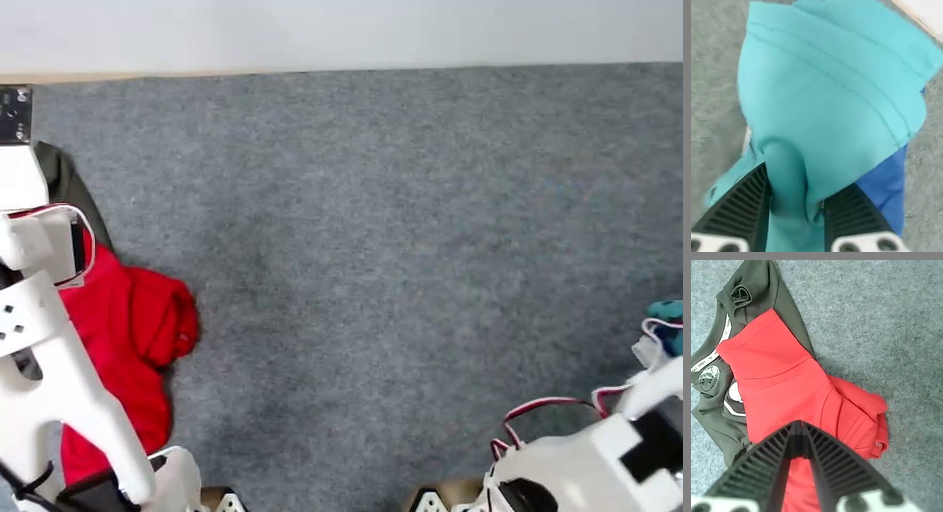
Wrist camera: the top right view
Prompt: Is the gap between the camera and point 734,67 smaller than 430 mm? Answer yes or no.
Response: yes

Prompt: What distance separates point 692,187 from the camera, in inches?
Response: The camera is 9.0 in from point 692,187.

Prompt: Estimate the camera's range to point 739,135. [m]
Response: It's about 0.242 m away.

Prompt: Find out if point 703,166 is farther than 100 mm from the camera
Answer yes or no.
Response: yes

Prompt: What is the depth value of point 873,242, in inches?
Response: Depth: 2.9 in.

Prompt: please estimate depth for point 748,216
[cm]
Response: It's 8.7 cm away.

